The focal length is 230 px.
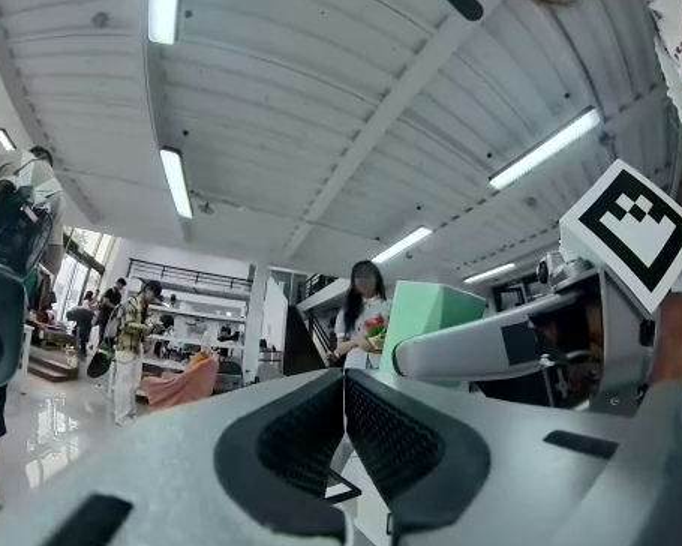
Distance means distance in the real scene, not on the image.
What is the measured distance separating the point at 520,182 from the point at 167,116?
13.965 feet

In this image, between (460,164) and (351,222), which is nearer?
(460,164)

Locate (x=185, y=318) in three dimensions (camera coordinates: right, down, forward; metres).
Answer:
(-2.503, 0.765, 3.216)

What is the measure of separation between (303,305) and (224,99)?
588.4cm

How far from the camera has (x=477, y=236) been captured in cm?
384.5

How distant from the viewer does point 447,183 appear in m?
2.641

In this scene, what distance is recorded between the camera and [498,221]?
334.0 cm

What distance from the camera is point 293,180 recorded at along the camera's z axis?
268.0cm

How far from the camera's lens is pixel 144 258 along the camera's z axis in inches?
230.69

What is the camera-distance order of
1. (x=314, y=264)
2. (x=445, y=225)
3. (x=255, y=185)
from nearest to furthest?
(x=255, y=185)
(x=445, y=225)
(x=314, y=264)

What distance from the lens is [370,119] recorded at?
1822mm

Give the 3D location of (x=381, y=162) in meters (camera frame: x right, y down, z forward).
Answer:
(0.460, -1.248, 2.370)

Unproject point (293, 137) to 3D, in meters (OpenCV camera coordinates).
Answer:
(-0.493, -1.380, 2.051)

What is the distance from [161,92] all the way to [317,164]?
175.6cm

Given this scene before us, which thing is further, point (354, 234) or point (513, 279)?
point (513, 279)

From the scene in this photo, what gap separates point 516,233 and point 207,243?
19.883 feet

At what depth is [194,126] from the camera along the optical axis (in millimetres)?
1790

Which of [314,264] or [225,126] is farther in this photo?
[314,264]

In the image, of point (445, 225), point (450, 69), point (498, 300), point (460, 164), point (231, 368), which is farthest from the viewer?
point (498, 300)

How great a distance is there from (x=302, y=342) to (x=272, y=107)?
21.268 feet

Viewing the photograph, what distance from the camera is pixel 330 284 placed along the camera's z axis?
6.133m

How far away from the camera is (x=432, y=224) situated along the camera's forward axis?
3.565 metres

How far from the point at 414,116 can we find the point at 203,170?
2.489 meters
